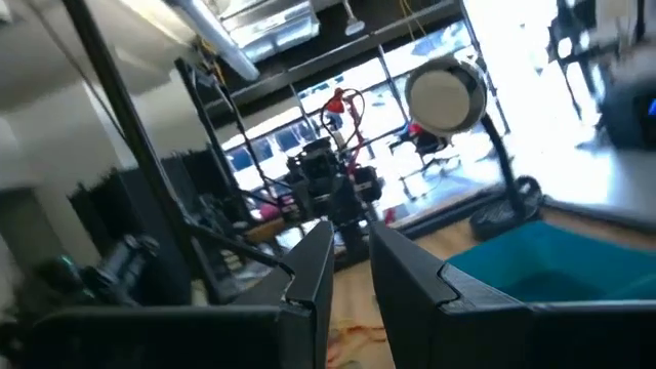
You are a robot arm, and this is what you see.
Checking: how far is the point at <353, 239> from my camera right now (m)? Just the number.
0.781
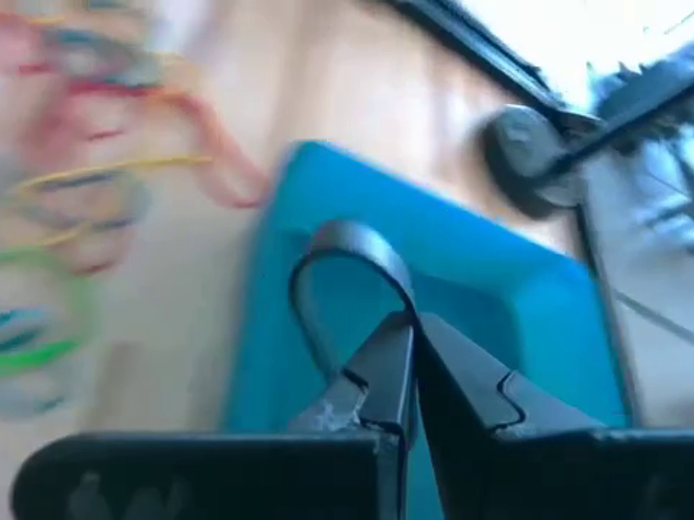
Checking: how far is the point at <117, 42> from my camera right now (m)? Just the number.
0.285
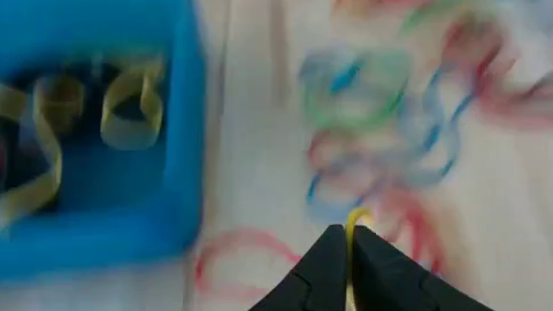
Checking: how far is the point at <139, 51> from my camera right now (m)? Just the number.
0.277
